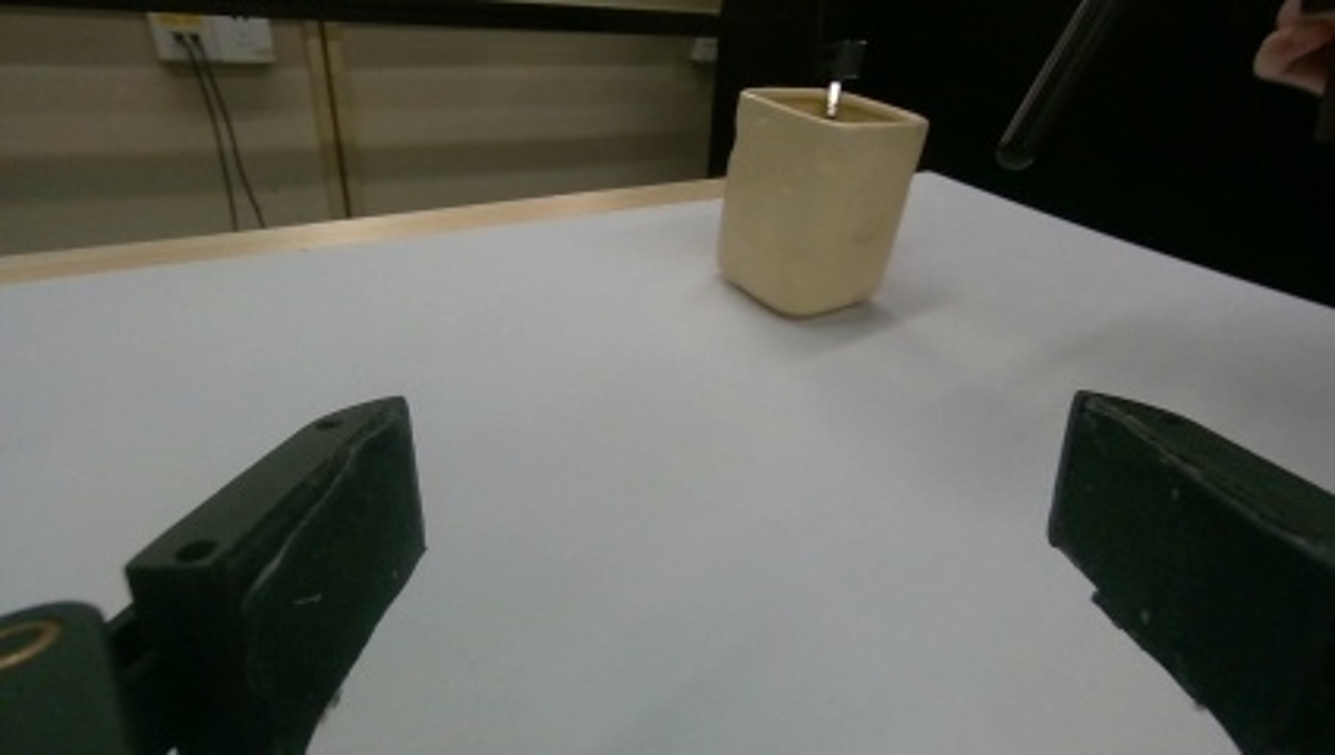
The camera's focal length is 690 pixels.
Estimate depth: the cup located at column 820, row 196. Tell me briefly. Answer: Looking through the camera, the cup located at column 820, row 196 is about 34.1 centimetres away.
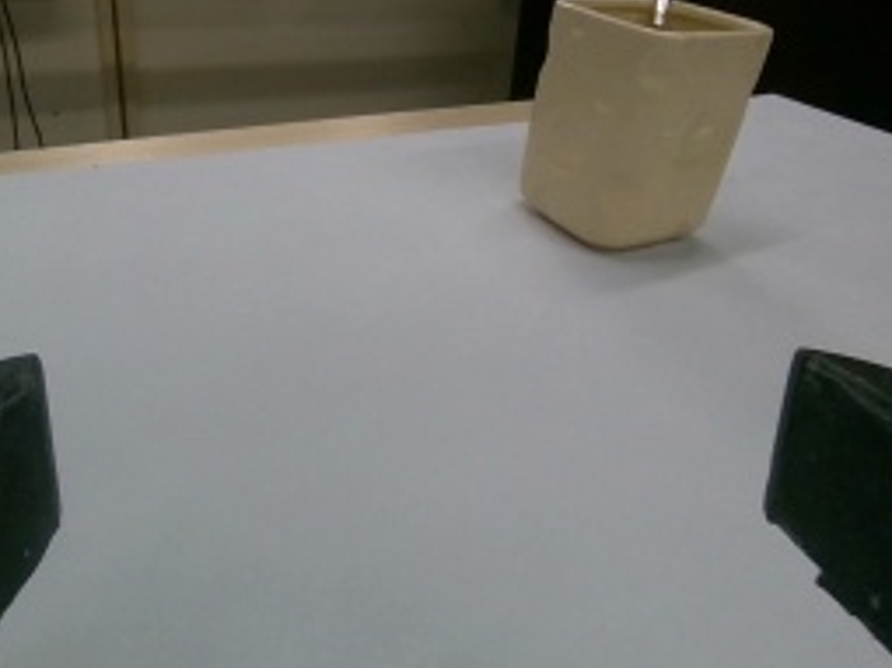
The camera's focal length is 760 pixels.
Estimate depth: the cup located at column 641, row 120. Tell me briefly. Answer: Looking through the camera, the cup located at column 641, row 120 is about 34.3 centimetres away.
